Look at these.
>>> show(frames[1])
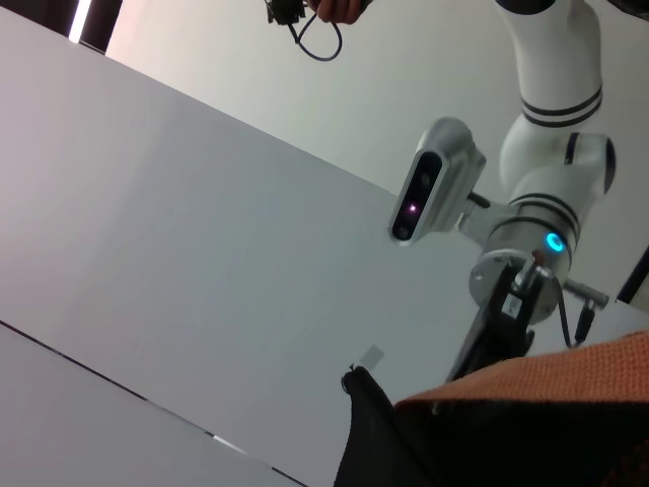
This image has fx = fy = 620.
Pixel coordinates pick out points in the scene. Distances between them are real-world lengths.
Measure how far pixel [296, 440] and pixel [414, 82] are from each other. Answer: 115.4 cm
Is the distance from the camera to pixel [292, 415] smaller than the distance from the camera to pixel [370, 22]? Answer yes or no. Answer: yes
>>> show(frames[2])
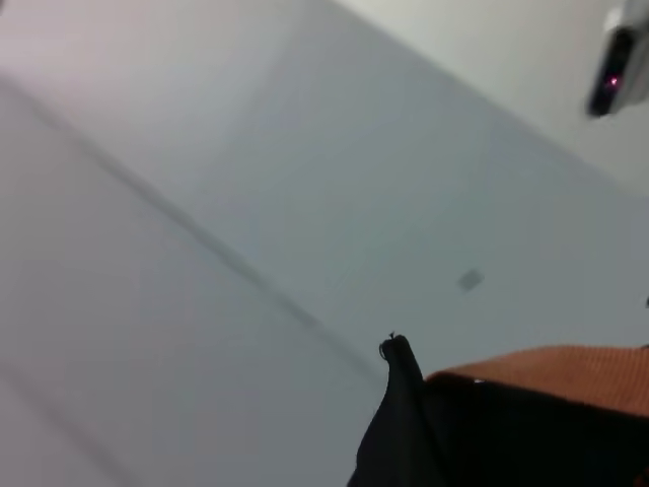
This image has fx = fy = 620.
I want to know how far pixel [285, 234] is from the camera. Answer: Looks like 86.2 cm.
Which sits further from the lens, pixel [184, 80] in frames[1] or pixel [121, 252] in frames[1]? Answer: My answer is pixel [184, 80] in frames[1].
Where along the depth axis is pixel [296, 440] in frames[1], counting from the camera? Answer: Estimated at 80.9 cm.
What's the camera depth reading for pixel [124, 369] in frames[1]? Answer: Its depth is about 83.5 cm.
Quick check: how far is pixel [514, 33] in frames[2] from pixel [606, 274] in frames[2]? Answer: Straight line: 31.5 cm.
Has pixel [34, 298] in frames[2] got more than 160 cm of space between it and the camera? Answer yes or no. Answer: no
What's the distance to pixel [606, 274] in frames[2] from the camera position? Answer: I'd say 75.5 cm.
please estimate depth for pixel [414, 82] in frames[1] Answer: It's about 168.1 cm away.
